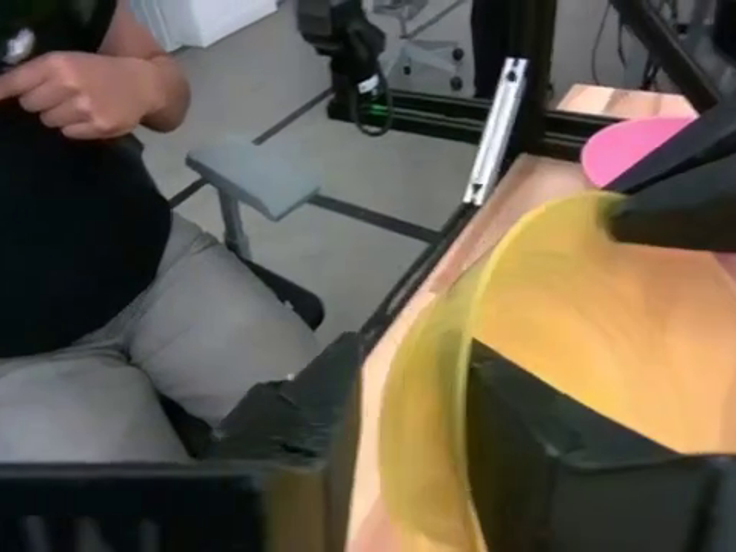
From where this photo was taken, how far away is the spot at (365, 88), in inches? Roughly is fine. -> 26 in
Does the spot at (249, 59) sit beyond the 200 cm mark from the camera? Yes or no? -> yes
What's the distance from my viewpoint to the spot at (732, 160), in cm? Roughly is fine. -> 12 cm
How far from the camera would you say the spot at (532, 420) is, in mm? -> 68 mm
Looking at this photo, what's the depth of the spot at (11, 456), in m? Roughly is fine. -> 0.59 m
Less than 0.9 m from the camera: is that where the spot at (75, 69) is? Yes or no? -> yes
